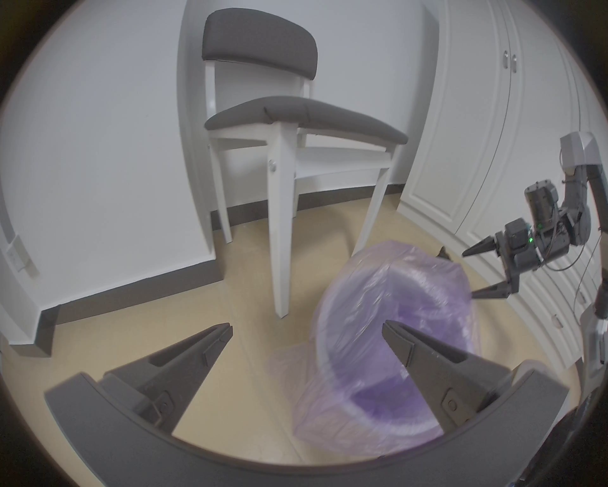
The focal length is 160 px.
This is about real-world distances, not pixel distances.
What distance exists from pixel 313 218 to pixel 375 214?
15.00 inches

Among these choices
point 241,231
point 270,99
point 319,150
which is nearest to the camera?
point 270,99

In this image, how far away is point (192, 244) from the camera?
0.371 m

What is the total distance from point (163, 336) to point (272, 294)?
33.4 cm

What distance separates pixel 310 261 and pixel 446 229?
0.798 m

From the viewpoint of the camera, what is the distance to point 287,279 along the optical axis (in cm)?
31.8

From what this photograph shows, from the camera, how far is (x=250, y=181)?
0.628 m

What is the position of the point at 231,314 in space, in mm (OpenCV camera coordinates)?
(-196, 190, 400)

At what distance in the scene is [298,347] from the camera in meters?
0.358

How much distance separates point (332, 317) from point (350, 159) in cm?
24.5

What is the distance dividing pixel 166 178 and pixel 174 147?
0.064 metres

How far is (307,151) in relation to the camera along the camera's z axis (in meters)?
0.192

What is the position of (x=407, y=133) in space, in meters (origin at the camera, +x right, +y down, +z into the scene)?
(0.717, -0.765, 0.872)

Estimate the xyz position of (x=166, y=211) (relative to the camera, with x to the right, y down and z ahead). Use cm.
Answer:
(-30.1, -7.2, 29.2)

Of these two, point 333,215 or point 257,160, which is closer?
point 257,160

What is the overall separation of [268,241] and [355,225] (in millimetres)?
434

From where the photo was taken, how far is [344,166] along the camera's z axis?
250 mm

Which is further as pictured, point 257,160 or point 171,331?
point 257,160

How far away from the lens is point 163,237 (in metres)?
0.315

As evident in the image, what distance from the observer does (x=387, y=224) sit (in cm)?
84.2

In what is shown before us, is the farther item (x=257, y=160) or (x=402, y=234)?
(x=402, y=234)

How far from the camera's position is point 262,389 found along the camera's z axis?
0.274 meters

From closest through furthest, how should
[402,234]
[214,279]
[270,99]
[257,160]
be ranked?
[270,99] → [214,279] → [257,160] → [402,234]
